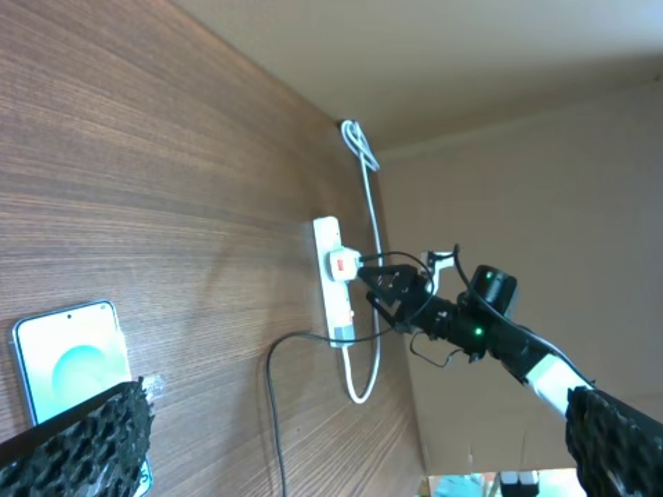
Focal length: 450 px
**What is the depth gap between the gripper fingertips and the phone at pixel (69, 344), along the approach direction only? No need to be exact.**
16 centimetres

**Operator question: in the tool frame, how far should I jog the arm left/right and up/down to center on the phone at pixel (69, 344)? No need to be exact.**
Left: 20 centimetres / down: 11 centimetres

